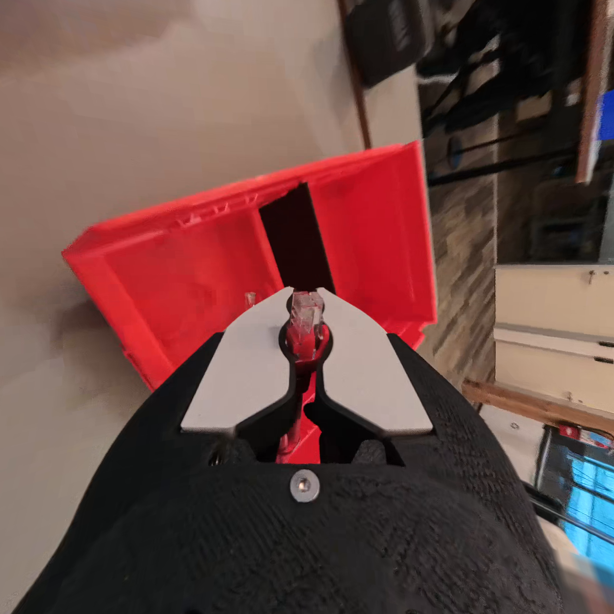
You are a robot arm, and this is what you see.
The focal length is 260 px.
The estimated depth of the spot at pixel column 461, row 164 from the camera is 2.364 meters.
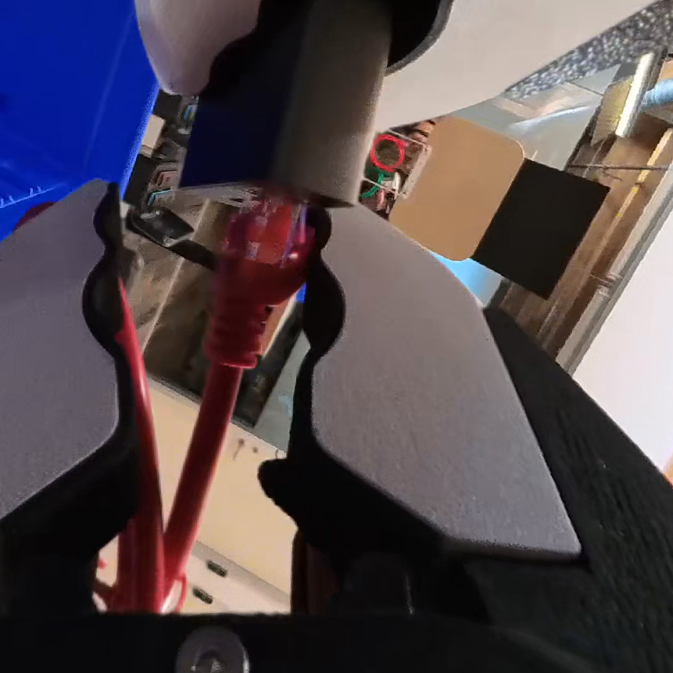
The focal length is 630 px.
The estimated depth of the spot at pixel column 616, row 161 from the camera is 5.043 meters.
